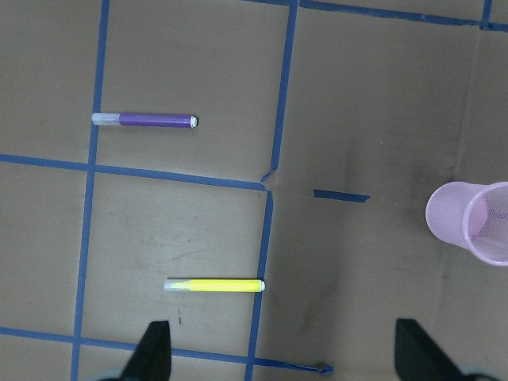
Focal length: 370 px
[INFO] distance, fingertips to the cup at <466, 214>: 12.2 inches
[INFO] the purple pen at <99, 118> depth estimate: 18.6 inches
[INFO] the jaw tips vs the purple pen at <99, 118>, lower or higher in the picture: lower
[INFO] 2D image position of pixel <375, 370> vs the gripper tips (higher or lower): lower
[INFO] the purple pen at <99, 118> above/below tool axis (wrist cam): 4.7 inches up
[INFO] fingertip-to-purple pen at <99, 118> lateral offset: 8.4 inches to the left
